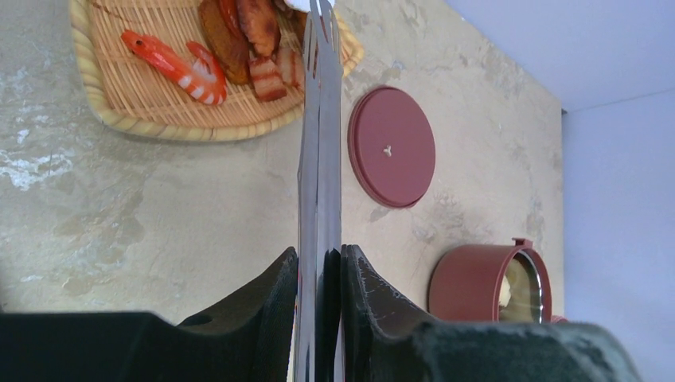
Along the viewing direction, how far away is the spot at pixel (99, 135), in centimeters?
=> 22.9cm.
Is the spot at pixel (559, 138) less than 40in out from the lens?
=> Yes.
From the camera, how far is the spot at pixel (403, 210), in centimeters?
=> 41.7cm.
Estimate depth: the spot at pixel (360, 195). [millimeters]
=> 374mm.
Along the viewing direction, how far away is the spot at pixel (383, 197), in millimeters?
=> 385mm.
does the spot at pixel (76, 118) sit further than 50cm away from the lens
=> No.
